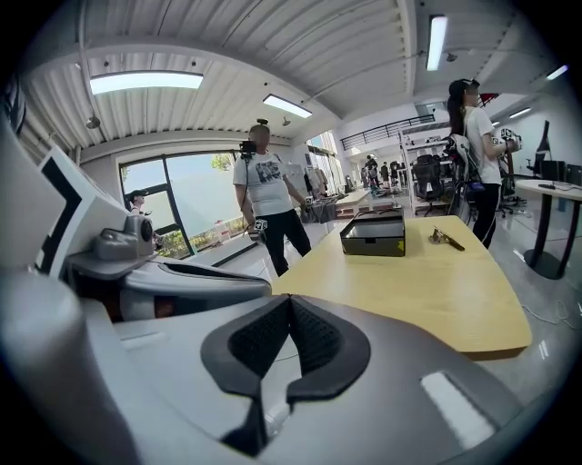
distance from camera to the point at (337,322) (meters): 0.07
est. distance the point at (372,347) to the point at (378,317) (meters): 0.03
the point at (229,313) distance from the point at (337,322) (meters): 0.06
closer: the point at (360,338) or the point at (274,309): point at (360,338)
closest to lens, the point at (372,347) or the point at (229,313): point at (372,347)
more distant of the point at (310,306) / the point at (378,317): point at (310,306)
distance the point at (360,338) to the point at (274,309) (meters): 0.06
